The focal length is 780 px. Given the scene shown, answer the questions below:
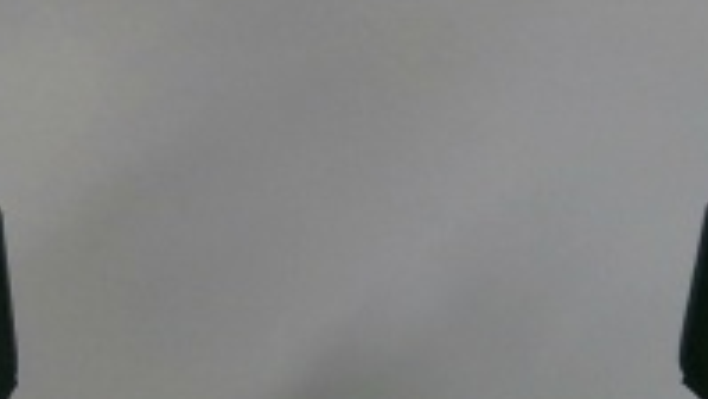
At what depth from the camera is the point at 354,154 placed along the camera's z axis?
0.581 ft

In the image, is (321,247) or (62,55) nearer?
(321,247)

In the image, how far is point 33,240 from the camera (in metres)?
0.167

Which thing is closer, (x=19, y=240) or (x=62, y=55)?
(x=19, y=240)

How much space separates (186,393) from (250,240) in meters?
0.036

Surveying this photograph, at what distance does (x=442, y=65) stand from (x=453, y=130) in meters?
0.020

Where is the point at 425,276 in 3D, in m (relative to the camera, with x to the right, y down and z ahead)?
(0.014, 0.016, 0.160)

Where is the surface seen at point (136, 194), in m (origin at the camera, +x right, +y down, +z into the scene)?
(-0.050, -0.001, 0.173)

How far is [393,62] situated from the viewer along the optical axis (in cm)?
19.2

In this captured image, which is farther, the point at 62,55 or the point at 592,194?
the point at 62,55

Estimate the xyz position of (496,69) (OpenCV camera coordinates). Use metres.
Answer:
(0.033, -0.031, 0.189)

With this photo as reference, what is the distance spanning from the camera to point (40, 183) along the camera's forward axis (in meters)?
0.175

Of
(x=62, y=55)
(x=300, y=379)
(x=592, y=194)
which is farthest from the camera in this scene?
(x=62, y=55)

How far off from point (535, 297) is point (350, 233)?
1.55 inches

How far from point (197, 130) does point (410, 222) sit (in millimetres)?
56

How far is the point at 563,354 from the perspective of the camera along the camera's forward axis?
0.150 metres

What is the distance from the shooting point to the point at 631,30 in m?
0.195

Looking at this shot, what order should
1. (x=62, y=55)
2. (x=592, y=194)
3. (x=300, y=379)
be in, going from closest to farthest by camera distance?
(x=300, y=379)
(x=592, y=194)
(x=62, y=55)

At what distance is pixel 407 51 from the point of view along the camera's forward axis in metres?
0.194

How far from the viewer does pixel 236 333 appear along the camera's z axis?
0.154 m

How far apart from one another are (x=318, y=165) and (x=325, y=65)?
0.100ft

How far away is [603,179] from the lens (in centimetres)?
17.2

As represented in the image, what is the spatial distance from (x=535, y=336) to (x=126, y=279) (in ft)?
0.275
